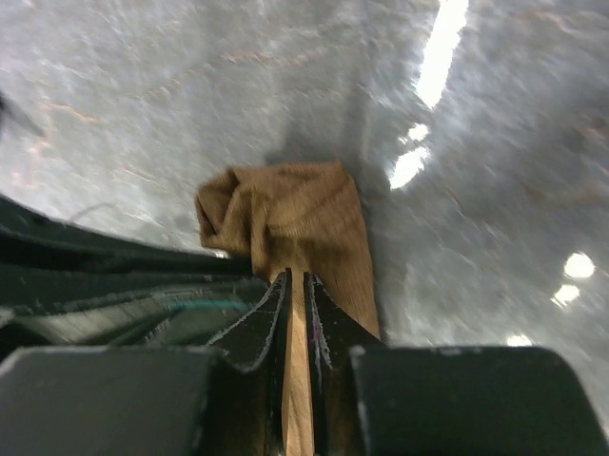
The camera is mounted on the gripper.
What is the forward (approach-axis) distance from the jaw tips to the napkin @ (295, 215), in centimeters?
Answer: 1.1 centimeters
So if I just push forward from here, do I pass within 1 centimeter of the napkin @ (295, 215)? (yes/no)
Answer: no
